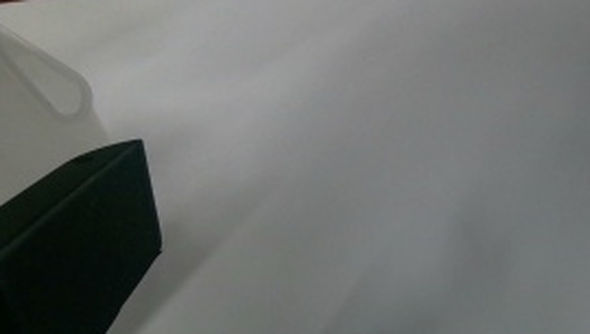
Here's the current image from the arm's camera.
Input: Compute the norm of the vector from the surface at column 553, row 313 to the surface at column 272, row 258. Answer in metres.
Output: 0.094
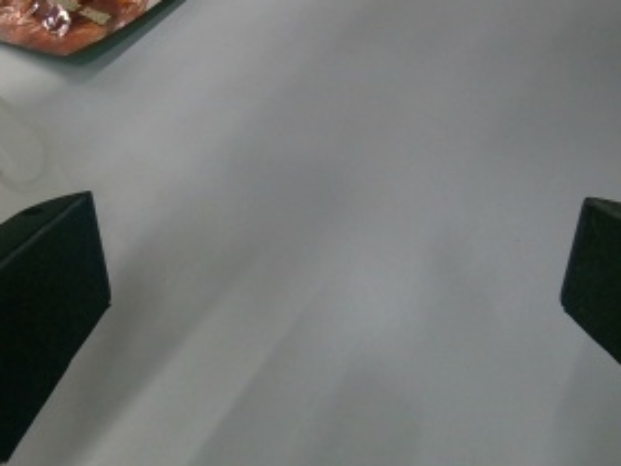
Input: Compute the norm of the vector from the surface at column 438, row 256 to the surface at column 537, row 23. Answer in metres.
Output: 0.144
